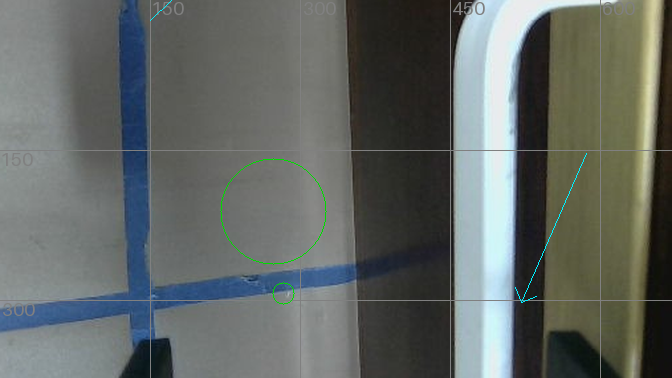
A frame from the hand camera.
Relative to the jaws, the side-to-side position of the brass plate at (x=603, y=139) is 5.2 centimetres to the right.
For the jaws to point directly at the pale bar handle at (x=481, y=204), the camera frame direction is up.
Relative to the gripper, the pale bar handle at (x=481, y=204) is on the right.
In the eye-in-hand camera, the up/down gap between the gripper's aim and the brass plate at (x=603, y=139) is 5.8 centimetres up.
